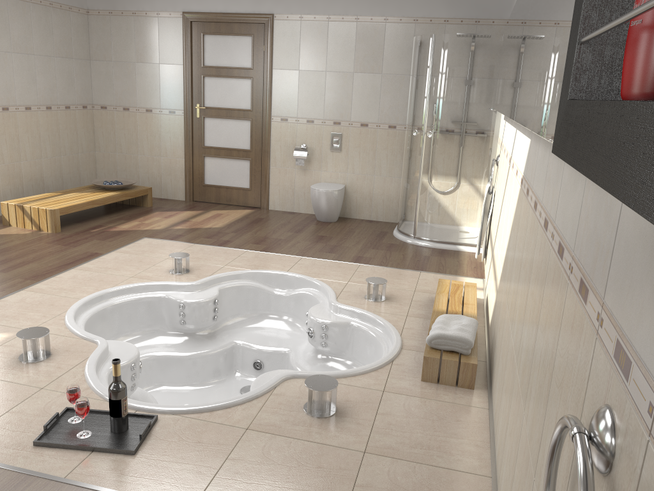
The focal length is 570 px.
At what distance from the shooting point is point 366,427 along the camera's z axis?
7.95 feet

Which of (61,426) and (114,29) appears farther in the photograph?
(114,29)

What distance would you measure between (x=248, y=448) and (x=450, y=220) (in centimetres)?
351

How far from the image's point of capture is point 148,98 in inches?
262

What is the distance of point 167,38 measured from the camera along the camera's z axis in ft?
21.0

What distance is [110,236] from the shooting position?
5.15 meters

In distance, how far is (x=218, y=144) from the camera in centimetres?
661

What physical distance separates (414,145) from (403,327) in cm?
235

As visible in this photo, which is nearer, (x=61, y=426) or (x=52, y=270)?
(x=61, y=426)

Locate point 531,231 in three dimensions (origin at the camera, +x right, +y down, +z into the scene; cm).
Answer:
(71, -5, 198)

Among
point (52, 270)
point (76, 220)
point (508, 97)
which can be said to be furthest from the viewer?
point (76, 220)

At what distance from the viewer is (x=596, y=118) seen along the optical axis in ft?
1.68

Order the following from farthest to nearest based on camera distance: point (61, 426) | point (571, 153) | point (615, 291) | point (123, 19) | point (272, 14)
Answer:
point (123, 19) → point (272, 14) → point (61, 426) → point (615, 291) → point (571, 153)

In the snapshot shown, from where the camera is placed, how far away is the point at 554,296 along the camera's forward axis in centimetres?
138

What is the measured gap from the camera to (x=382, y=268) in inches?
182

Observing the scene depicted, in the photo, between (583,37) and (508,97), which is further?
(508,97)

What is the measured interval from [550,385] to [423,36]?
4.38 m

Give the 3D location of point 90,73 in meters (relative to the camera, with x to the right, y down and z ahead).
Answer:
(-2.82, -2.05, 6.74)

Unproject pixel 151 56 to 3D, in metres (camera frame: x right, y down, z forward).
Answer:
(-2.02, -2.17, 6.52)

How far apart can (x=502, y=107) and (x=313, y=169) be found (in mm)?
3311

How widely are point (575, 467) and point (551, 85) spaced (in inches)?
30.8

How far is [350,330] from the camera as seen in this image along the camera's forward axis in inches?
144

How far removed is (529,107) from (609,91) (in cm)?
106
